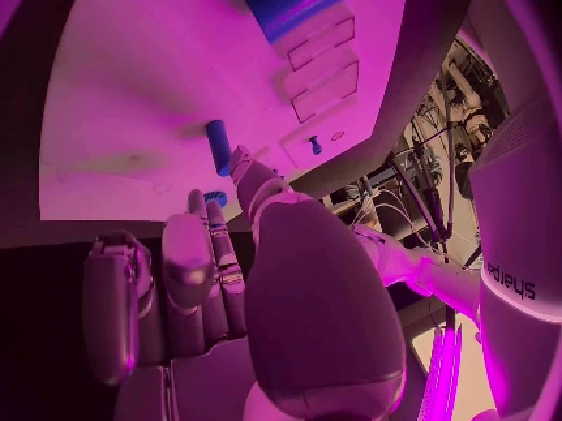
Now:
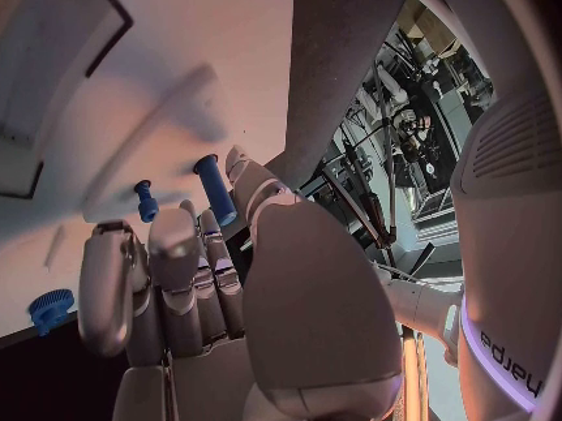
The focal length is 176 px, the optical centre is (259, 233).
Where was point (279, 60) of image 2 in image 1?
[379, 93]
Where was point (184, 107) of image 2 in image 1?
[343, 109]
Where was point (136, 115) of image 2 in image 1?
[328, 108]
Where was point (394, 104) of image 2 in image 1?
[467, 107]
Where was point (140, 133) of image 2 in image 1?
[326, 115]
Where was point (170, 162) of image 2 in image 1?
[326, 130]
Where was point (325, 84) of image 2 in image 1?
[398, 101]
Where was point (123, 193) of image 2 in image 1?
[304, 138]
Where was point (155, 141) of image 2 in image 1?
[328, 119]
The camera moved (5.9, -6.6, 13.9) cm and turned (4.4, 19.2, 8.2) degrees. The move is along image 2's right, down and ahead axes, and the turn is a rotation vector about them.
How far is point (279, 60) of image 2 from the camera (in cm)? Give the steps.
Same point in image 1: (379, 93)
Lens distortion: too large to triangulate
Depth by eye: about 9.1 cm
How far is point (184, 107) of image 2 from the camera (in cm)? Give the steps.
Same point in image 1: (343, 109)
Lens distortion: too large to triangulate
Depth by eye: about 7.9 cm
